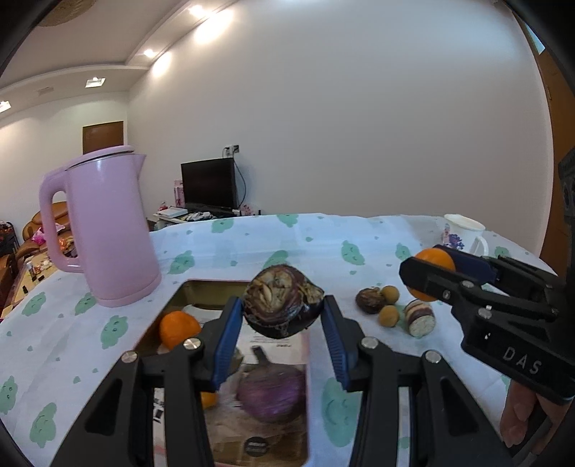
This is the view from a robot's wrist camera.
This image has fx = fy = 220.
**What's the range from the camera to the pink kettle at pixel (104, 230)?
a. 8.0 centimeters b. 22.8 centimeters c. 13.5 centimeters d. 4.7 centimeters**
b

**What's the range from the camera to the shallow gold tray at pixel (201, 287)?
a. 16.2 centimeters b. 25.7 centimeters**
b

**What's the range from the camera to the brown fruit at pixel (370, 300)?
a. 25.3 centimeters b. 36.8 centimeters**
a

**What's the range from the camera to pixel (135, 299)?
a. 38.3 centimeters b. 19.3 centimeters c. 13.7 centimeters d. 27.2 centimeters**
d

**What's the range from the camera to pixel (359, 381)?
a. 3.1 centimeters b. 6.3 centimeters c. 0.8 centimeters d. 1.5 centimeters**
b

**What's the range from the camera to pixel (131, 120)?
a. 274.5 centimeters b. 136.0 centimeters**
a

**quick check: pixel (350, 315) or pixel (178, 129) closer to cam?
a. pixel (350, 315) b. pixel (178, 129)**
a

